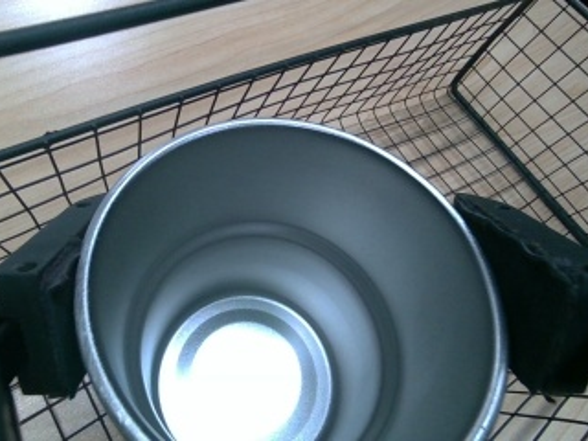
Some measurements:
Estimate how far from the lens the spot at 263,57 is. Its depth is about 242 millimeters.
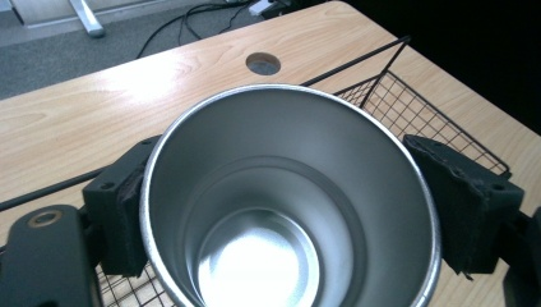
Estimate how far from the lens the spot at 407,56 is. Its depth is about 449 millimeters.
